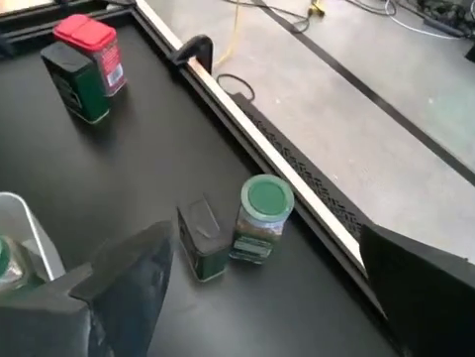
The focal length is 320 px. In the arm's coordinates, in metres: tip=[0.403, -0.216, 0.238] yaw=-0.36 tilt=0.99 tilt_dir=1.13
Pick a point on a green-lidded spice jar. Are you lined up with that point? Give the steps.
Green-lidded spice jar: pixel (266, 207)
Where the gripper would land, going straight down: (219, 345)
Offset right in the picture ≈ 0.027 m
Offset up in the picture ≈ 0.084 m
Picture right, in the arm's axes = (cos(yaw), sin(yaw)) = (cos(-0.36), sin(-0.36)) = (0.936, -0.352)
Picture up, in the arm's axes = (-sin(yaw), cos(yaw)) = (0.352, 0.936)
Move = offset right × picture right + offset up × picture up = 0.027 × (0.936, -0.352) + 0.084 × (0.352, 0.936) = (0.055, 0.069) m
Goal = tip + move = (0.403, -0.216) + (0.055, 0.069) = (0.458, -0.147) m
Length of the move = √(0.055² + 0.069²) = 0.088 m
Lined up (within 0.02 m)? 0.088 ≥ 0.02, so no
